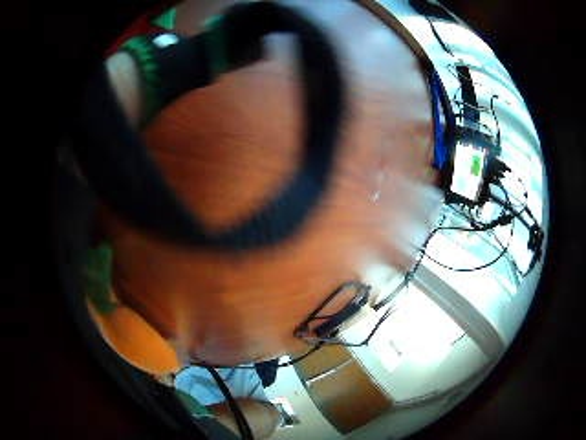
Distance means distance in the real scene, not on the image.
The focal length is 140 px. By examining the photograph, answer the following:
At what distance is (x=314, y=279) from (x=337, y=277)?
0.122 feet

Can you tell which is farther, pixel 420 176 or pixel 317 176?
pixel 420 176

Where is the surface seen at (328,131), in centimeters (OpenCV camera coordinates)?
(2.1, -5.5, 8.4)

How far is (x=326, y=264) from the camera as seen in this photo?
0.132m

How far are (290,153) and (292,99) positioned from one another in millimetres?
33

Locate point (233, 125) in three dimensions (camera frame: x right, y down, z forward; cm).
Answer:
(-3.3, -4.5, 6.1)

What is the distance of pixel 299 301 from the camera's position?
0.140m

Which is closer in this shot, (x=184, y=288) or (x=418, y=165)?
(x=184, y=288)

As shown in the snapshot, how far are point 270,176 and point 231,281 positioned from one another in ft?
0.272

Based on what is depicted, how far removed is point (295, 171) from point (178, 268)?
0.342 ft

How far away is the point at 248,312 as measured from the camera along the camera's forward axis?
0.114m

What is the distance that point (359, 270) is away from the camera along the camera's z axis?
0.172 metres

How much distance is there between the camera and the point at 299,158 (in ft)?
0.273

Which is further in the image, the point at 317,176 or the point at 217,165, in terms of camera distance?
the point at 317,176

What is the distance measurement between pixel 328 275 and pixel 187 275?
13.3 cm

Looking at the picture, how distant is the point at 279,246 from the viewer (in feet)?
0.329

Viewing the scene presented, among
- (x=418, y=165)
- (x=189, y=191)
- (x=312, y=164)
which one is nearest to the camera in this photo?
(x=189, y=191)

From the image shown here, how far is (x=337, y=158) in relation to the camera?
0.095 meters

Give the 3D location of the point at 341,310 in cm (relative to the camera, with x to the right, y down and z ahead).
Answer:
(8.2, 18.4, 21.5)

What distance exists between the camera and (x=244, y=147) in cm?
6.7

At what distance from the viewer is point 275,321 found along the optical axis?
0.137 m

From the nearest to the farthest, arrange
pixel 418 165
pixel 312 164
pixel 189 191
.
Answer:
1. pixel 189 191
2. pixel 312 164
3. pixel 418 165

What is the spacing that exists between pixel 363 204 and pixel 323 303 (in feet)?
0.463
